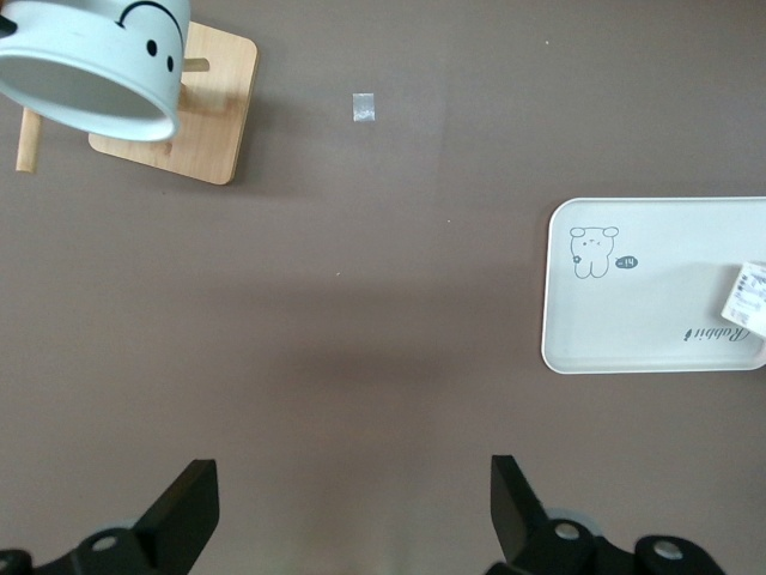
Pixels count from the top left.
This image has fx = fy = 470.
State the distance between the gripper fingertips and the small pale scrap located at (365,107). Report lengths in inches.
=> Around 17.6 inches to the small pale scrap located at (365,107).
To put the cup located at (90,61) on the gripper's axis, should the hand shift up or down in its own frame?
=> For pointing at the cup located at (90,61), the required vertical shift in the tool frame is up.
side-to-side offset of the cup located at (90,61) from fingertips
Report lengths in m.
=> About 0.141 metres to the left.
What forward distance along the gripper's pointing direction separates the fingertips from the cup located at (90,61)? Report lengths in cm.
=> Still 8.6 centimetres.
